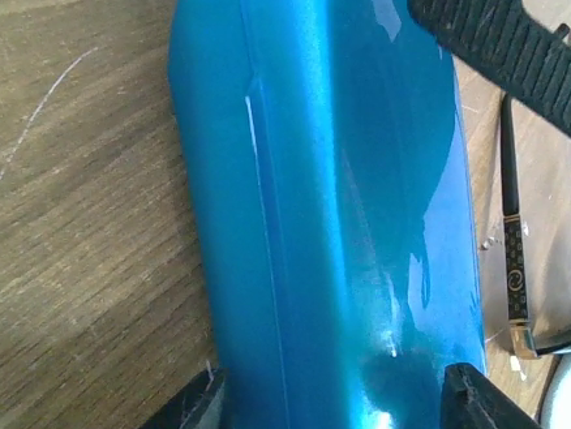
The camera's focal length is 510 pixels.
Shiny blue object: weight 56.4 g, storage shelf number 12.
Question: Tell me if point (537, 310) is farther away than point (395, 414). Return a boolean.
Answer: True

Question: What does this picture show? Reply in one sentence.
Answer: A glossy blue case-like object lies on a brown wooden surface, with dark gripper tips at the bottom edge and a slim black item with gold-coloured markings at the right.

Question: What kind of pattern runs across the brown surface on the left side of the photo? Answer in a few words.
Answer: Wood grain

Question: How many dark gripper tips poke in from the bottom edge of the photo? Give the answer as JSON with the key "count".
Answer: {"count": 2}

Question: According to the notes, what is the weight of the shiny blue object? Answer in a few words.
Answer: 56.4 g

